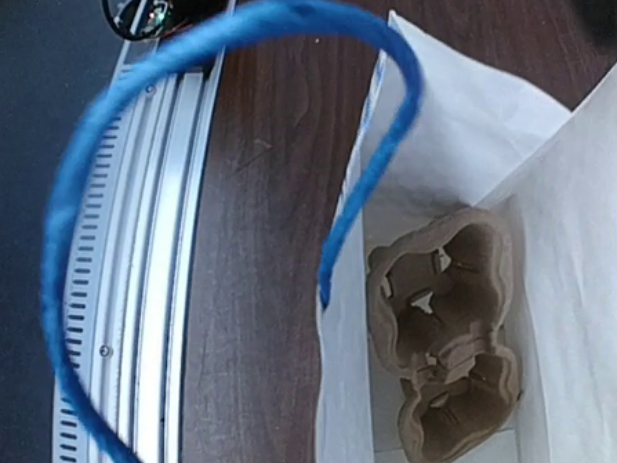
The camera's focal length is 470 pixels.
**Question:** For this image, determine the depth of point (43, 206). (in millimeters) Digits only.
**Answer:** 440

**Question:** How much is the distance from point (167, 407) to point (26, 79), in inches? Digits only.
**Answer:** 17.0

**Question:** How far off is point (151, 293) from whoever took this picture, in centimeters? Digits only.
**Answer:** 40.8

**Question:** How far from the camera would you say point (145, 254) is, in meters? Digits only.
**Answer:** 0.420

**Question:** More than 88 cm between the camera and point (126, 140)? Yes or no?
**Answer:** No.

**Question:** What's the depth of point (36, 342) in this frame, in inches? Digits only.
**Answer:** 15.5

